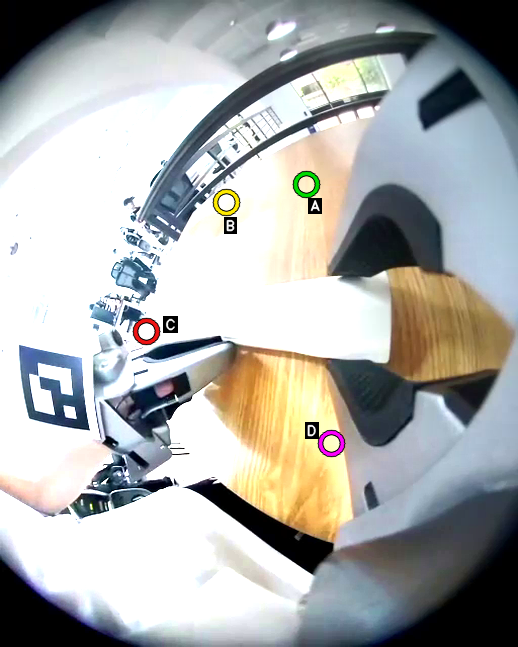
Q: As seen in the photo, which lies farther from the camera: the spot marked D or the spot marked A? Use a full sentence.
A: Between the spot marked A and the spot marked D, the one that lies farther from the camera is the spot marked A.
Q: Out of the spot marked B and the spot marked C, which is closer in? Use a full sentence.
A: Looking at the spot marked B and the spot marked C, what sits nearer the lens is the spot marked B.
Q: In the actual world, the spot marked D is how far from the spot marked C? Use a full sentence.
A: The segment joining the spot marked D and the spot marked C has a length of 558 mm.
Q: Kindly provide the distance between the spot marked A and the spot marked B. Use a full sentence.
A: The Euclidean distance from the spot marked A to the spot marked B measures 288 mm.
